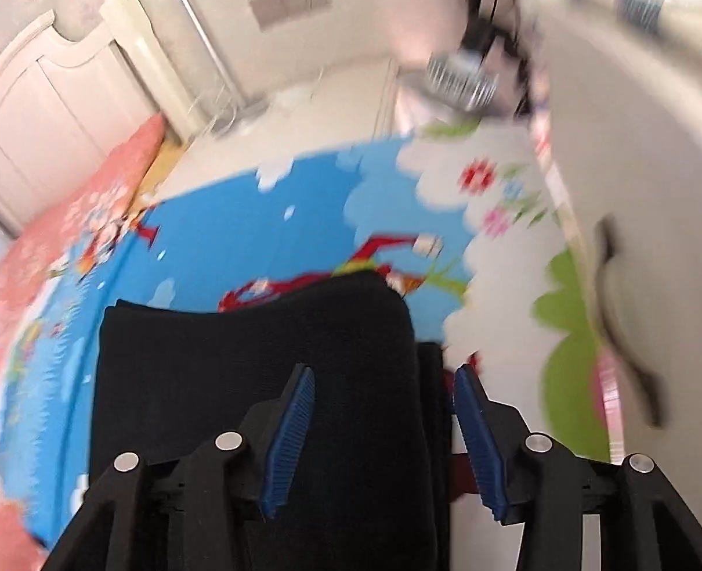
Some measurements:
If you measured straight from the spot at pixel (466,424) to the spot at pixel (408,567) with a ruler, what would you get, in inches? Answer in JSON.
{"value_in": 3.0}

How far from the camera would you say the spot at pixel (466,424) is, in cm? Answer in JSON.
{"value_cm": 9.4}

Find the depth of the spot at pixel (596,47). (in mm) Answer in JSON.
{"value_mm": 121}

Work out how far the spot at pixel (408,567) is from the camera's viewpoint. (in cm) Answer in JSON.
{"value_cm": 11.0}

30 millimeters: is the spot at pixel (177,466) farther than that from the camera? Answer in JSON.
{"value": true}

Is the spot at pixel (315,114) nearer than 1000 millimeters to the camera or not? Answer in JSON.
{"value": true}

